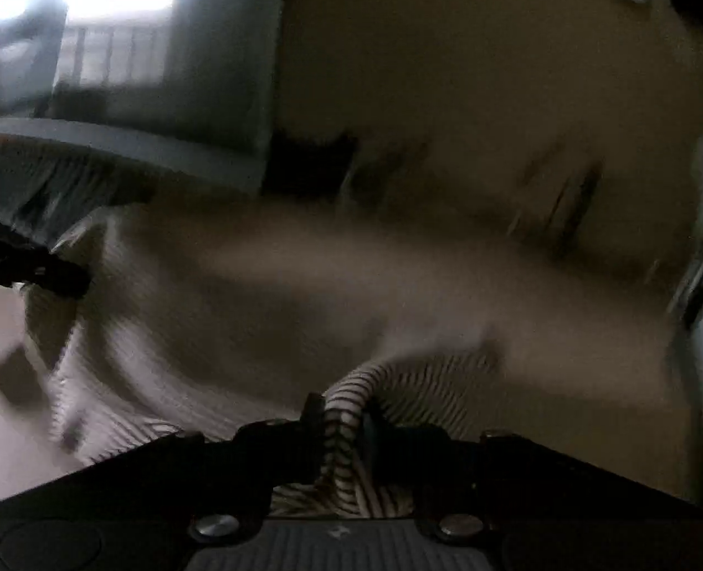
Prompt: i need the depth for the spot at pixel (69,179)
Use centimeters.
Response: about 36.6 cm

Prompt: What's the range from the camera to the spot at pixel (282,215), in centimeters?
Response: about 40.3 cm

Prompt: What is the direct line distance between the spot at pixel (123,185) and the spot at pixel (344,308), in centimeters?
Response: about 24.4 cm

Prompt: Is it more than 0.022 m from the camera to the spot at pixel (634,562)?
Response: yes

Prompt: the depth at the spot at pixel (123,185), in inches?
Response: about 13.9 in

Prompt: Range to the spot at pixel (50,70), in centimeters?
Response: about 31.5 cm

